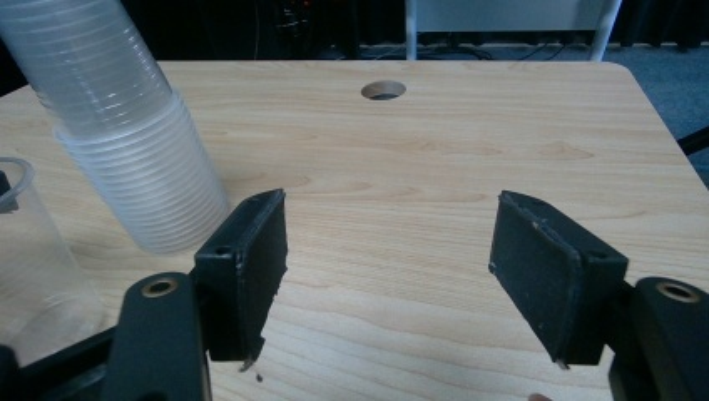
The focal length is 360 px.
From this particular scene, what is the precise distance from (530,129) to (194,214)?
0.281 metres

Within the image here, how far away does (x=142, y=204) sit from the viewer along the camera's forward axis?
0.728ft

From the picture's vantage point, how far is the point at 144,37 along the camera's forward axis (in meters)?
1.475

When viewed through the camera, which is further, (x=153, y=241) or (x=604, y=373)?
(x=153, y=241)

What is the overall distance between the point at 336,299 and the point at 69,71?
178 mm

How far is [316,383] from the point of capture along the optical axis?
0.570 ft

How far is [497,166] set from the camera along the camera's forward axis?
28.2cm

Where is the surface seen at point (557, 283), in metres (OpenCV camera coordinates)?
(0.039, 0.016, 0.070)

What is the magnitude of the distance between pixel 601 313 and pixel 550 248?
0.046 ft

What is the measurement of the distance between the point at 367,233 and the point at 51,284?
17.7 centimetres

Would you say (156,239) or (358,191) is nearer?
(156,239)

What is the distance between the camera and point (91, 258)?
25.4cm

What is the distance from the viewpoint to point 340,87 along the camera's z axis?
0.422 meters

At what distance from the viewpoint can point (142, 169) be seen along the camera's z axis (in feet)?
0.687

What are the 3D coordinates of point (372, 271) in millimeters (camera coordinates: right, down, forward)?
(11, 43, 220)

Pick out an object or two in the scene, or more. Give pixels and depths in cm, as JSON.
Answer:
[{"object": "single cup", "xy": [32, 258], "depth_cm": 17.7}]

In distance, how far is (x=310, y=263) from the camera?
230mm
